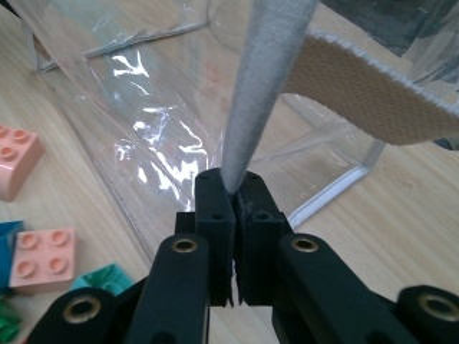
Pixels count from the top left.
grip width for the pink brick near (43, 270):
3 cm.
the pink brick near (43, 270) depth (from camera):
17 cm.
